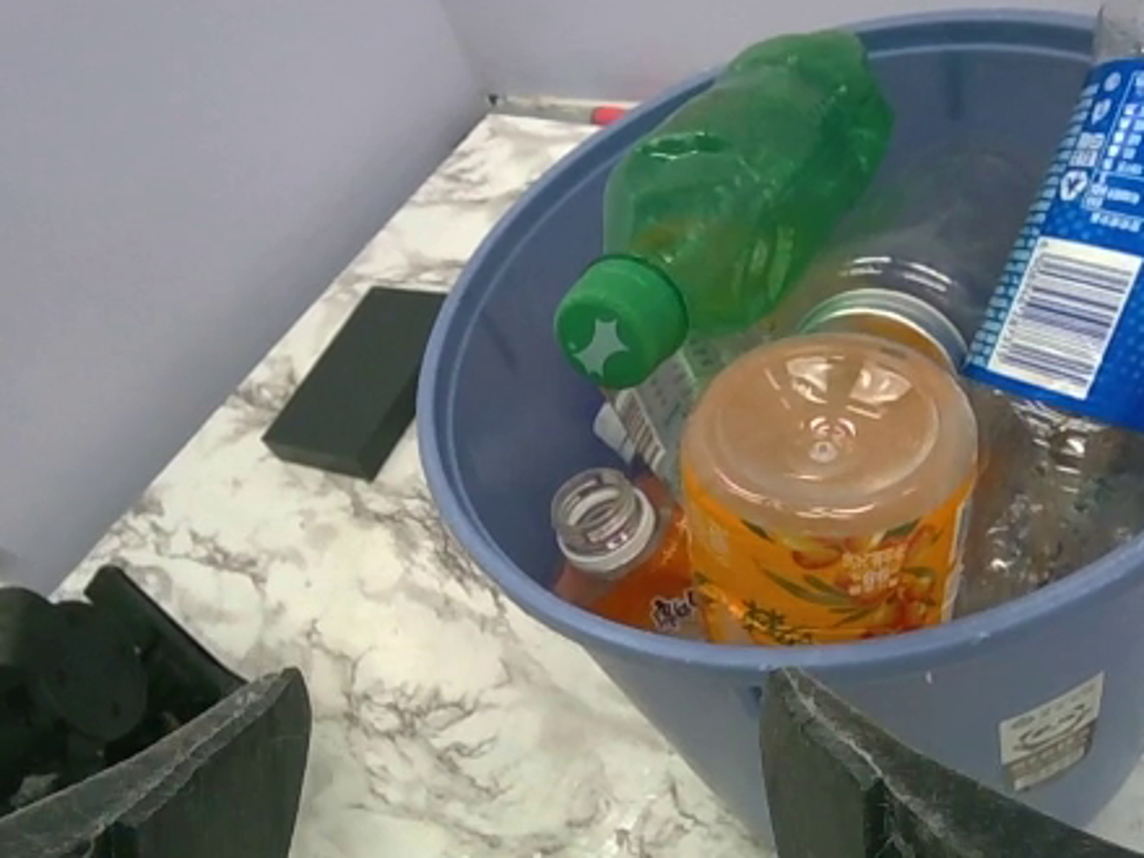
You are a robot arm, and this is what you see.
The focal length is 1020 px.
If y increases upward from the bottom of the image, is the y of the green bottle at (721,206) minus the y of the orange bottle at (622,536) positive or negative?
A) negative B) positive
B)
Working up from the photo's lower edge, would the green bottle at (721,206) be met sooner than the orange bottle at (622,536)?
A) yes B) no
B)
